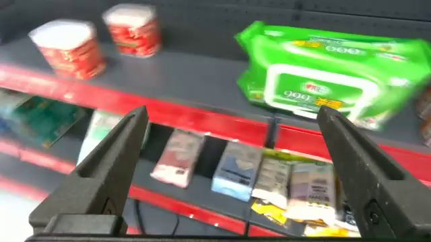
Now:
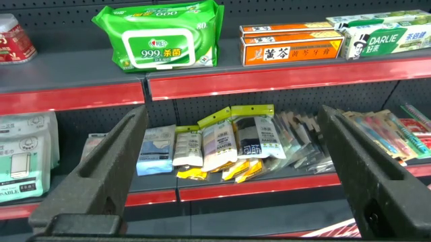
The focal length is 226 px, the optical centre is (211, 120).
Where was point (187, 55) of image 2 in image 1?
[348, 111]
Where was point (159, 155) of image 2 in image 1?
[240, 178]
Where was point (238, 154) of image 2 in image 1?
[337, 217]
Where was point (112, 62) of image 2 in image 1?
[235, 84]
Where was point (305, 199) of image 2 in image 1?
out of view
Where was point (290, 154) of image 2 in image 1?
out of view
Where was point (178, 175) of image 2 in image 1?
[253, 206]
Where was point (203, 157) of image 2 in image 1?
[287, 198]
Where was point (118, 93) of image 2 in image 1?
[235, 127]
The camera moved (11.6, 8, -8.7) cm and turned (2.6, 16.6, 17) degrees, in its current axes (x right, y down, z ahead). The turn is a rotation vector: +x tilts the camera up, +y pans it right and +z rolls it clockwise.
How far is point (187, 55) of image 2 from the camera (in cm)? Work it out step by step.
Match in image 1: (348, 111)
Lens distortion: small
Corrected for the turn = (348, 111) rotated by (-2.6, -16.6, -17) degrees = (265, 96)
Disparity in x = 265 - 187 = 78 px
Pixels from centre = 265 - 211 = 54 px
Depth = (focal length · move right - pixels from centre · move ahead) / disparity = (226 · 11.6 - 54 · (-8.7)) / 78 = (2621.6 - (-469.8)) / 78 = 3091.4 / 78 = 39.6 cm
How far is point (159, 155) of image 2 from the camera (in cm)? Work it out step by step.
Match in image 1: (240, 178)
Lens distortion: small
Corrected for the turn = (240, 178) rotated by (-2.6, -16.6, -17) degrees = (192, 187)
Disparity in x = 192 - 159 = 33 px
Pixels from centre = 192 - 211 = -19 px
Depth = (focal length · move right - pixels from centre · move ahead) / disparity = (226 · 11.6 - (-19) · (-8.7)) / 33 = (2621.6 - 165.3) / 33 = 2456.3 / 33 = 74.4 cm
